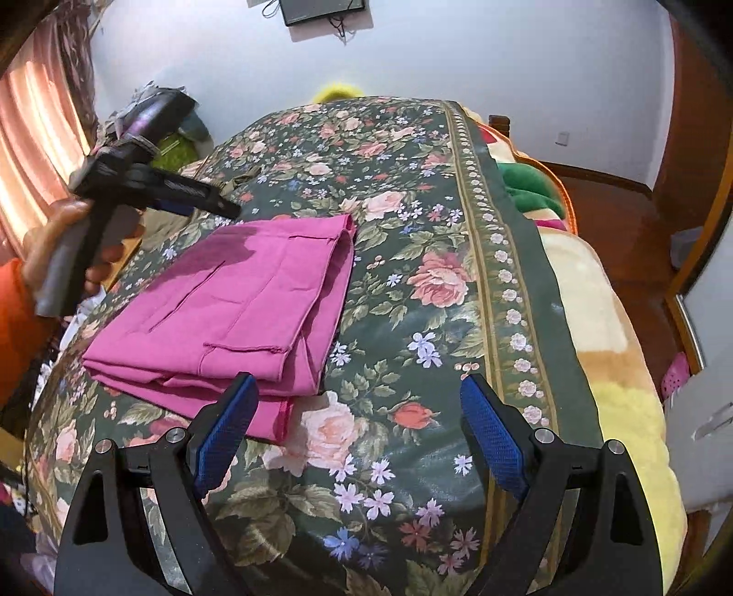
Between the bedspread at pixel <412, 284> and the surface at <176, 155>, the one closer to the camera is the bedspread at pixel <412, 284>.
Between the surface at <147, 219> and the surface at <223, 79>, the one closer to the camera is the surface at <147, 219>.
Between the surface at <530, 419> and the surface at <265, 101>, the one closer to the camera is the surface at <530, 419>.
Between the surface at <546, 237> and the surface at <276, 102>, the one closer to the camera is the surface at <546, 237>.
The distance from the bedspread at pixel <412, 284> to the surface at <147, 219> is 640 millimeters.
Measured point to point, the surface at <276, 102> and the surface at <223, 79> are 382 millimeters apart.
